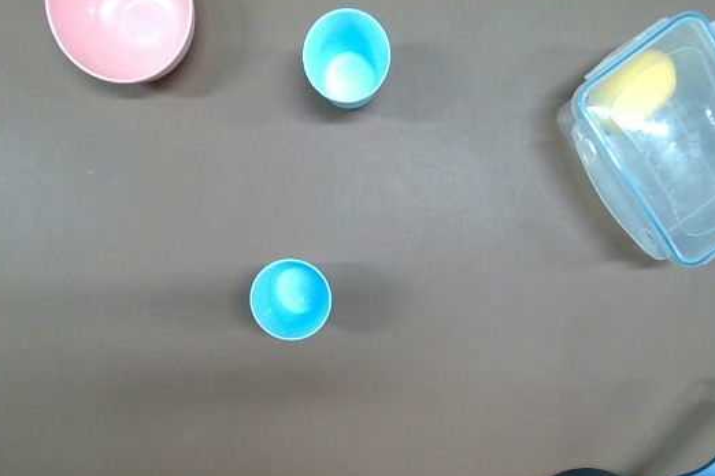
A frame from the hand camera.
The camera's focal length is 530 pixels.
Question: What is the depth value of the blue cup near (348,43), in centimetres? No need to be exact.
Answer: 52 cm

Question: How wide does the blue cup near (348,43) measure, in centimetres? No need to be exact.
Answer: 8 cm

Question: Distance of the pink bowl from the lens, in centimetres? No need to be exact.
Answer: 53 cm

